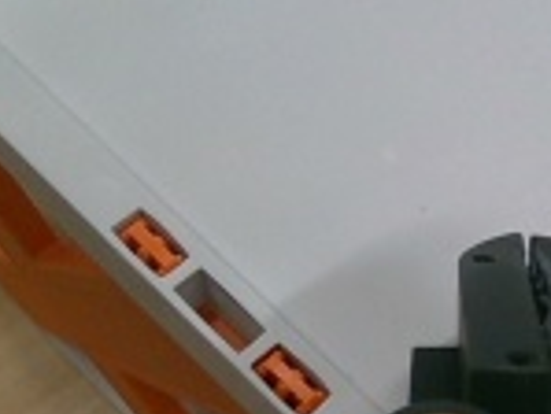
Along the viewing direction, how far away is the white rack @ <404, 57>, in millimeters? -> 138 millimeters
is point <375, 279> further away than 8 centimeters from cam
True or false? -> true
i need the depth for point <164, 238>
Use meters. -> 0.111 meters
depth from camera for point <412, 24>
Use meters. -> 0.142 meters
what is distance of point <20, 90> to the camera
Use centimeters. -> 12.3 centimeters
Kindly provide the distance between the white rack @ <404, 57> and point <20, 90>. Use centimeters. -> 5.9 centimeters
